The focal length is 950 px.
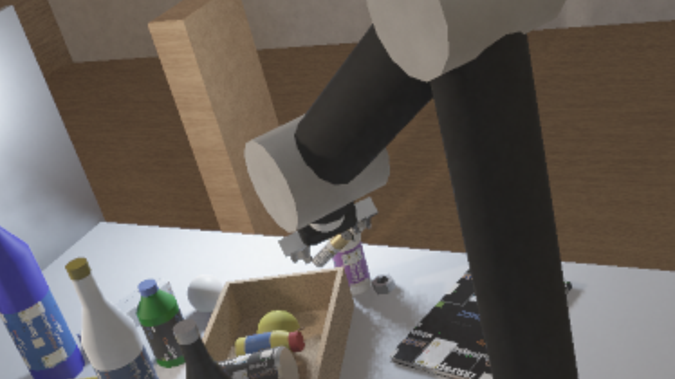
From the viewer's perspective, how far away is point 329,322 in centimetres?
135.8

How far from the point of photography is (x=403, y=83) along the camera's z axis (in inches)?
29.53

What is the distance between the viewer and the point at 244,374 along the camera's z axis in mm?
1291

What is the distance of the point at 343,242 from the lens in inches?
45.49

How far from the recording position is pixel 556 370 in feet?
2.699

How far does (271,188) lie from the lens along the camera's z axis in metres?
0.922

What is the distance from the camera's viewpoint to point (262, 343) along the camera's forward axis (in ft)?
4.413

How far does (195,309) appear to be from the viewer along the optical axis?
5.194ft

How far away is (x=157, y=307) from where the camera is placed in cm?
144.0
